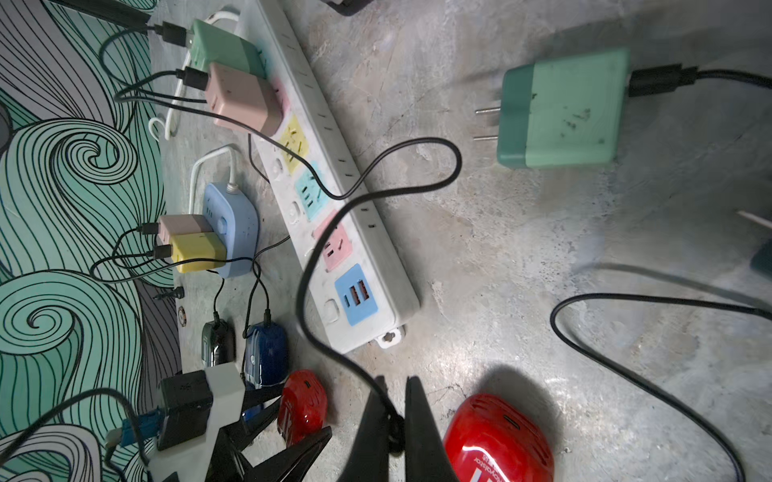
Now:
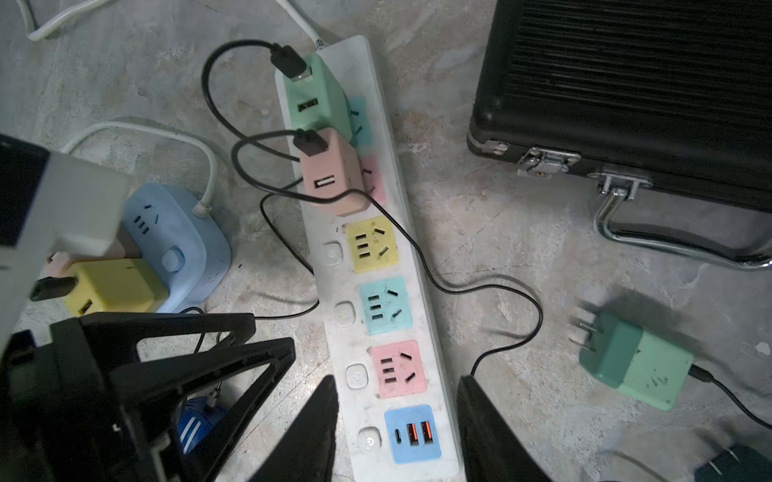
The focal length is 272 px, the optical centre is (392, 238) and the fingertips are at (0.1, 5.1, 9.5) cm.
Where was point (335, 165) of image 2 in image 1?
[216, 85]
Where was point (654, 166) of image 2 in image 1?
out of view
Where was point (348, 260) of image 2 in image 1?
[285, 169]
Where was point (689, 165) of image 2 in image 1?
out of view
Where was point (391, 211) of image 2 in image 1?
[294, 110]
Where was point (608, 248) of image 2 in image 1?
[507, 3]
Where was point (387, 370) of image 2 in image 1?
[327, 245]
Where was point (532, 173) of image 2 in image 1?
out of view
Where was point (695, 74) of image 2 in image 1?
out of view
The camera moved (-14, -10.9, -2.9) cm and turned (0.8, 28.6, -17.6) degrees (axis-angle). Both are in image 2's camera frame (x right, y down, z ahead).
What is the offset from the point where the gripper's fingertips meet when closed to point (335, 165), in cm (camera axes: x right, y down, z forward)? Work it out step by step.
Match in image 1: (216, 85)
Lens distortion: small
Corrected for the turn = (216, 85) rotated by (-0.8, -28.6, 17.6) degrees = (21, -105)
Shift in x = 21 - 335 = -314 px
Pixels from centre = 21 - 392 = -371 px
Depth = (focal length * move right - pixels from centre * move ahead) / shift = (272 * (-14) - (-371) * (-2.9)) / (-314) = (-3808 - 1075.9) / (-314) = -4883.9 / (-314) = 15.6 cm
Right of the camera ~ -3.3 cm
Down from the camera ~ -3.9 cm
Offset = (right, down, depth) - fingertips = (-3.3, -3.9, 15.6) - (0.1, 5.1, 9.5) = (-3.4, -9.0, 6.1) cm
Is that point where the fingertips would close? no
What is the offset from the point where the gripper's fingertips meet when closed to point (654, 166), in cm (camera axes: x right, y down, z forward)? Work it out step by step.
Match in image 1: out of view, so can't triangulate
Depth by eye ~ 15.2 cm
Right of the camera ~ 14.7 cm
Down from the camera ~ -3.7 cm
Offset = (right, down, depth) - fingertips = (14.7, -3.7, 15.2) - (0.1, 5.1, 9.5) = (14.6, -8.8, 5.7) cm
Is that point where the fingertips would close? no
